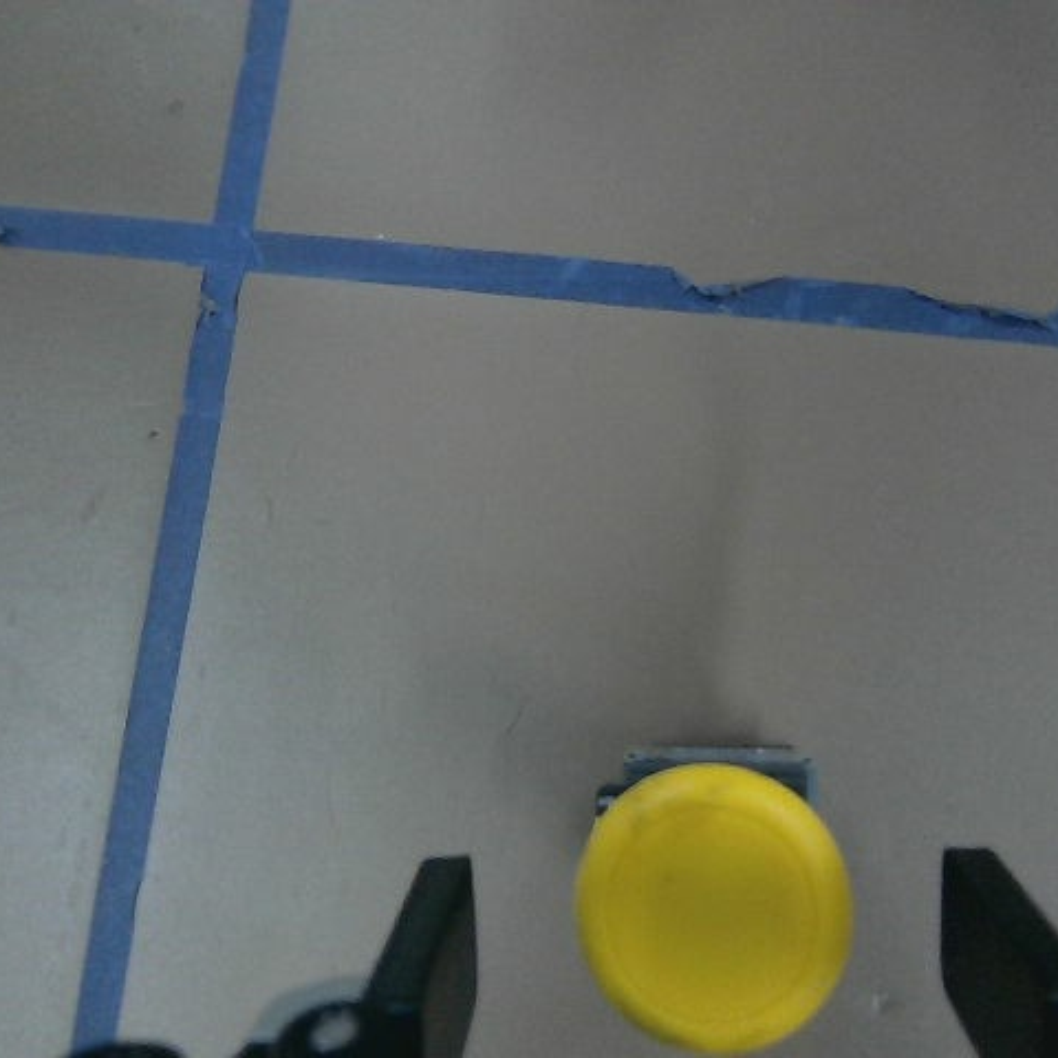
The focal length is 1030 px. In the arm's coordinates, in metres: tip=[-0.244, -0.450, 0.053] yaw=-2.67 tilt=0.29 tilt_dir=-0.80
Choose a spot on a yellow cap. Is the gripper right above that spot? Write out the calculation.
Yellow cap: pixel (715, 915)
Where the gripper would land: (703, 897)
Gap right in the picture ≈ 0.002 m
Gap up in the picture ≈ 0.001 m
Picture right, in the arm's axes = (cos(yaw), sin(yaw)) = (cos(-2.67), sin(-2.67)) = (-0.891, -0.454)
Picture up, in the arm's axes = (-sin(yaw), cos(yaw)) = (0.454, -0.891)
Move = gap right * picture right + gap up * picture up = 0.002 * (-0.891, -0.454) + 0.001 * (0.454, -0.891) = (-0.001, -0.002) m
Target = tip + move = (-0.244, -0.450) + (-0.001, -0.002) = (-0.245, -0.452) m
Distance to move = sqrt((-0.001)^2 + (-0.002)^2) = 0.002 m
Lined up (within 0.02 m)? 0.002 < 0.02, so yes
